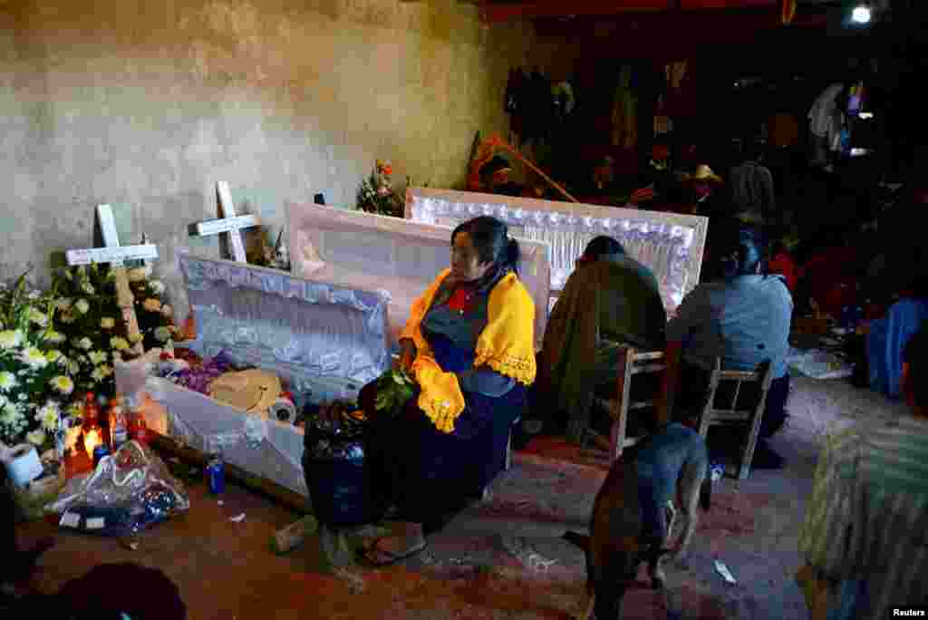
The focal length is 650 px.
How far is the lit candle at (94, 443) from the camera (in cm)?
353.9
